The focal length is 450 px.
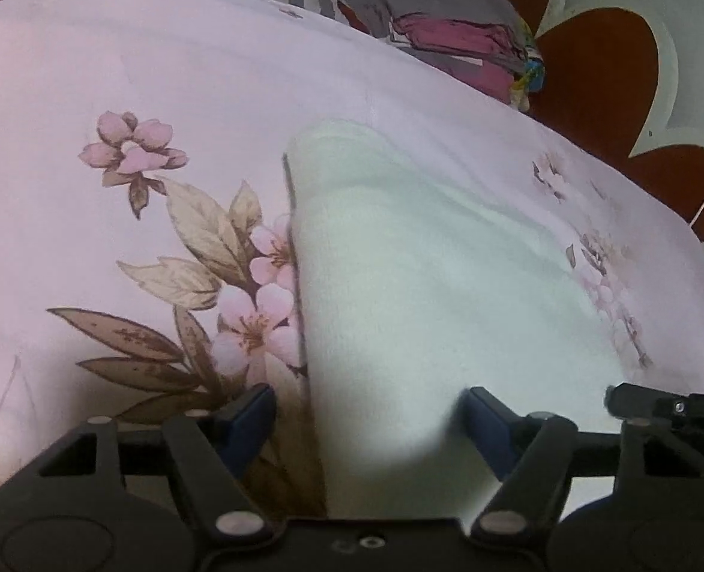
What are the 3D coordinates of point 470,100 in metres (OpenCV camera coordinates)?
(0.121, -0.194, 0.425)

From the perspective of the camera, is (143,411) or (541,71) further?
(541,71)

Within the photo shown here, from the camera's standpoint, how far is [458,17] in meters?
1.117

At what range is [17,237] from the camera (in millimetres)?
127

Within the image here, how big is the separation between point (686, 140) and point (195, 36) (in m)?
1.184

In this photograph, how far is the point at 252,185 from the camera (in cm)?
20.0

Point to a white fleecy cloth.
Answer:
(419, 278)

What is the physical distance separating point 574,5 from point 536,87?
418 mm

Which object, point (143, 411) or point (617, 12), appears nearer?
point (143, 411)

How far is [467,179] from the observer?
1.041 ft

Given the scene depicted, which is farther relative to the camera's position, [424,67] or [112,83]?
[424,67]

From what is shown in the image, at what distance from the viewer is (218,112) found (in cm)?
21.7

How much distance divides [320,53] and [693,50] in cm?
127.9

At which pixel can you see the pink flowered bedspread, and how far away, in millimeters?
(83,81), 179 millimeters

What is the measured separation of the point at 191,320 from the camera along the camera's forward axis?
0.150 m

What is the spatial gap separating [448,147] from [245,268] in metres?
0.220

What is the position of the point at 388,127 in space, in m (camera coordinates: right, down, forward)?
(0.024, -0.110, 0.297)

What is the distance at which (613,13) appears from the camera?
3.509 feet

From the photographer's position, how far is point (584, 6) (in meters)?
1.180
